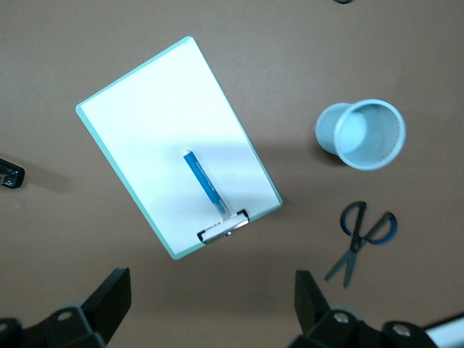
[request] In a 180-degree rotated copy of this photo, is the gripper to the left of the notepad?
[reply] Yes
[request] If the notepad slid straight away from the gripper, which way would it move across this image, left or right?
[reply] Left
